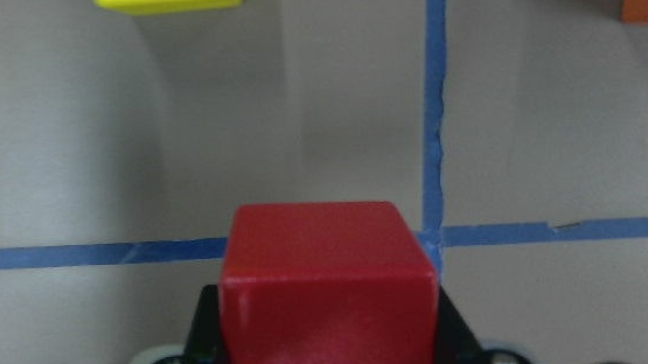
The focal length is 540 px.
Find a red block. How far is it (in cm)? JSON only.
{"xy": [329, 285], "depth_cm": 12.4}
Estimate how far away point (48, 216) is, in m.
0.24
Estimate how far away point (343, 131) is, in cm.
24.4
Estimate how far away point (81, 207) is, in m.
0.24
